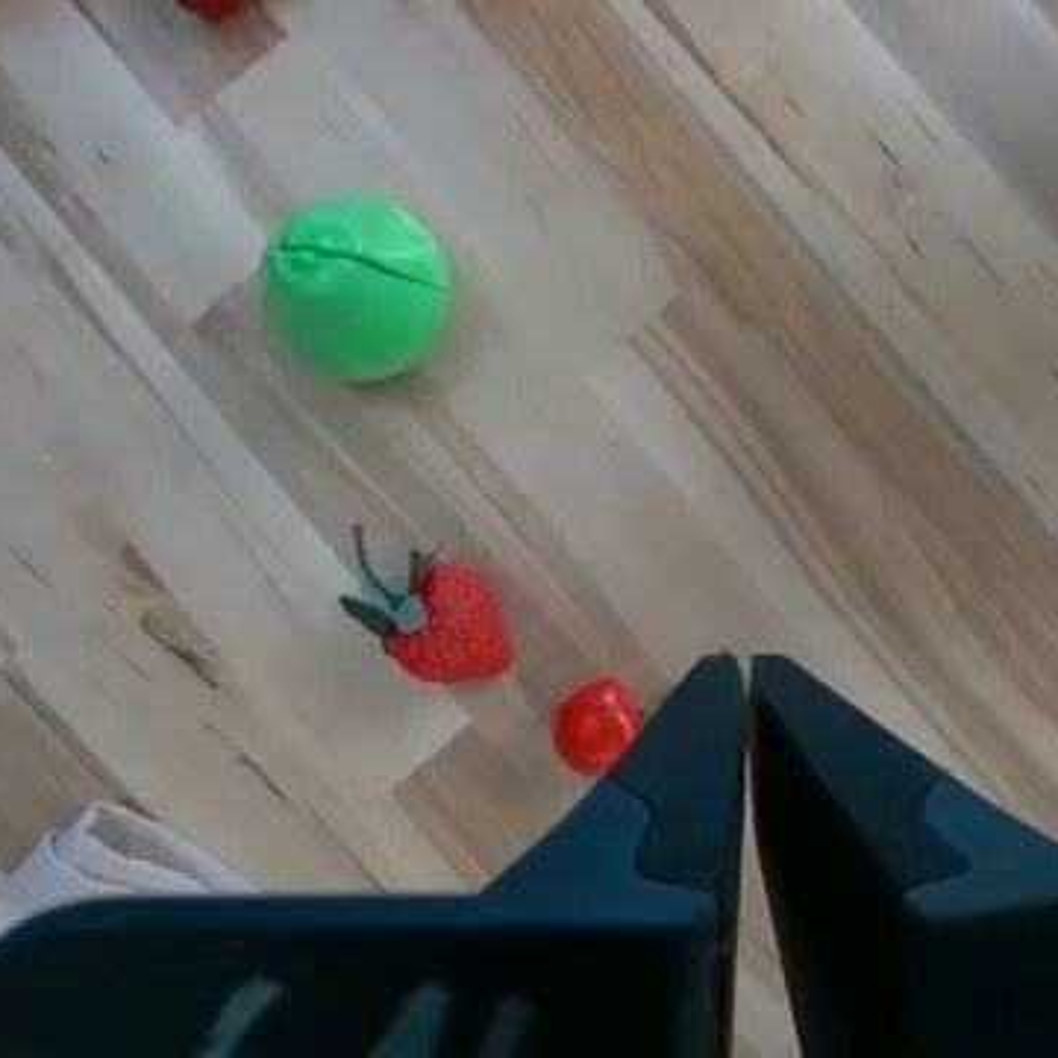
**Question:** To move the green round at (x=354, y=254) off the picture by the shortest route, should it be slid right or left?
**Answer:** left

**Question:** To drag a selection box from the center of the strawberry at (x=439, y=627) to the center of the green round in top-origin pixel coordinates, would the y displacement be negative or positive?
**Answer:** negative

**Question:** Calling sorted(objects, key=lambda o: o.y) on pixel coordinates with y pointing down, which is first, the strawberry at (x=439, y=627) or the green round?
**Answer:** the green round

